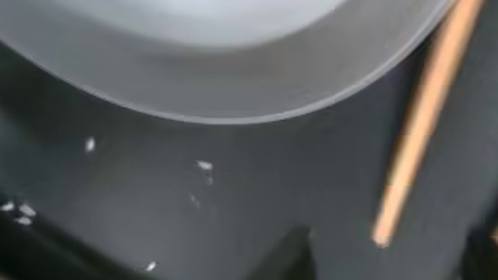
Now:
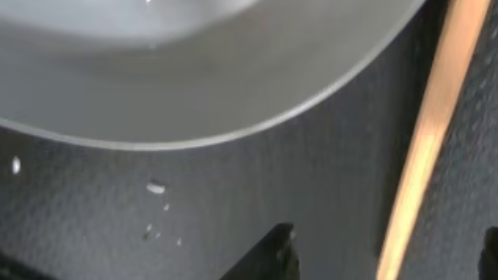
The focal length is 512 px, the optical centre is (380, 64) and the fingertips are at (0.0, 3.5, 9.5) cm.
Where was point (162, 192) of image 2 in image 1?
[209, 168]
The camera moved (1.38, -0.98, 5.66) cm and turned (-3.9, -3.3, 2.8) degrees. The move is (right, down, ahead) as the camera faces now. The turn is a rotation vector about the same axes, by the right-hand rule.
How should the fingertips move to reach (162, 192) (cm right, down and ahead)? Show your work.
Match in image 1: (209, 168)
Lens distortion: small
Corrected for the turn = (209, 168) rotated by (3.9, 3.3, -2.8) degrees = (247, 138)
Parallax in x = 247 - 162 = 85 px
Pixels from centre = 247 - 380 = -133 px
Depth = (focal length × move right - pixels from centre × move ahead) / parallax = (512 × 1.38 - (-133) × 5.66) / 85 = (706.56 - (-752.78)) / 85 = 1459.34 / 85 = 17.2 cm
Right of the camera = (x - centre x) × depth / focal length = (162 - 380) × 17.2 / 512 = -7.3 cm
Down from the camera = (y - centre y) × depth / focal length = (192 - 64) × 17.2 / 512 = 4.3 cm
From the fingertips = (right, down, depth) - fingertips = (-7.3, 4.3, 17.2) - (0.0, 3.5, 9.5) = (-7.3, 0.8, 7.7) cm
Is that point where the fingertips would close? no
